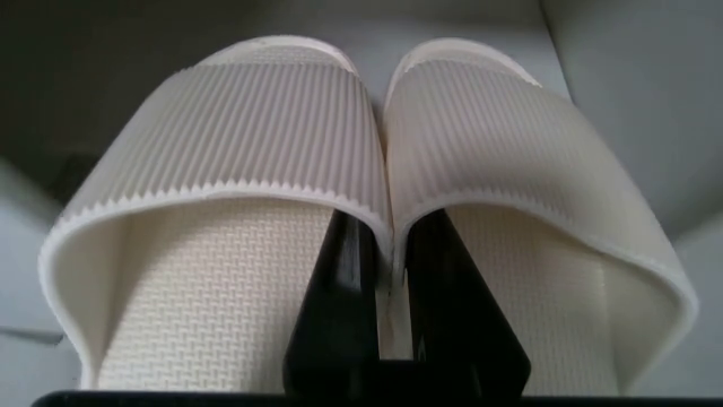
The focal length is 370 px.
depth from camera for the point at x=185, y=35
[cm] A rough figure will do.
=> Roughly 25 cm from the viewpoint.
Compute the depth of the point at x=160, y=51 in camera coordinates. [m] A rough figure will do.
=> I'd estimate 0.25 m.
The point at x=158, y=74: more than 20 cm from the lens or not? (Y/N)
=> Y.
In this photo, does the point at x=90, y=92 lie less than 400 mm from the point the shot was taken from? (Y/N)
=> Y.
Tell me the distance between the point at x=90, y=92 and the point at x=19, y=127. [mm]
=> 44 mm or so.
